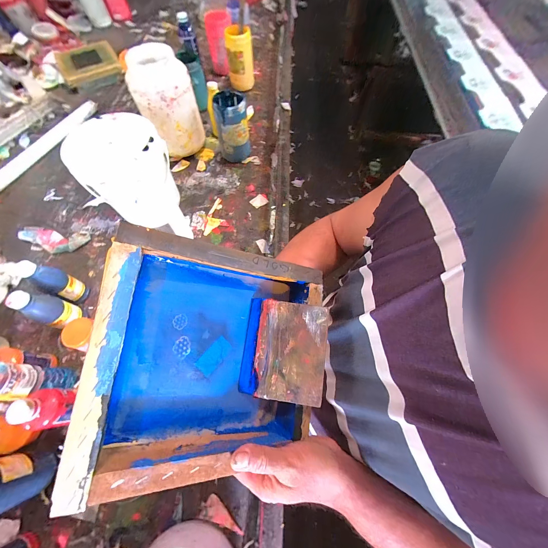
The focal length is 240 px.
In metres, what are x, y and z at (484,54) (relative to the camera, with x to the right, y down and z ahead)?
(0.943, -0.984, 1.056)

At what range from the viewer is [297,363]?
291 millimetres

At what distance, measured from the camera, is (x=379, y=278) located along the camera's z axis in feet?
0.90

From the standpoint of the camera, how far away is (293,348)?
29.5 cm

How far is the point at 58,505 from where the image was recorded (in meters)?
0.19

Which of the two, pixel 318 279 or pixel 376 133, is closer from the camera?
pixel 318 279

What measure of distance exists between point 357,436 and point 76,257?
0.74 metres

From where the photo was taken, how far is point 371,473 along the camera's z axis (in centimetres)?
28.8

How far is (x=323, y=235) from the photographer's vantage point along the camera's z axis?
42.0cm

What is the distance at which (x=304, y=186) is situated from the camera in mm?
1925

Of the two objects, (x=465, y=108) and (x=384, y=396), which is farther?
(x=465, y=108)

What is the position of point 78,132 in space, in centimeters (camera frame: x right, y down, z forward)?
(-45.1, -32.6, 54.4)

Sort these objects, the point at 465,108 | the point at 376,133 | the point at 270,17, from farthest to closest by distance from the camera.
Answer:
the point at 376,133, the point at 270,17, the point at 465,108

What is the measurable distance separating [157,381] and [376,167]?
214.9 centimetres

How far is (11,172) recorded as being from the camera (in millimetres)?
745

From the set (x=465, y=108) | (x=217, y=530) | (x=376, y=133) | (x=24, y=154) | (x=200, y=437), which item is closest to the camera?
(x=200, y=437)

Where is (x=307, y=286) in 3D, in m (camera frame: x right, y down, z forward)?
(0.046, 0.018, 0.325)

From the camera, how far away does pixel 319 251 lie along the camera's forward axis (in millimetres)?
421

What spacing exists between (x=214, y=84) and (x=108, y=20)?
1001mm

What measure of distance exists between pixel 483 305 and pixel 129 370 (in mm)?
345

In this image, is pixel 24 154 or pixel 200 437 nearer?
pixel 200 437

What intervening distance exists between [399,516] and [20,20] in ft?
6.37

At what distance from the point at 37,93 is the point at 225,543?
150.2 cm
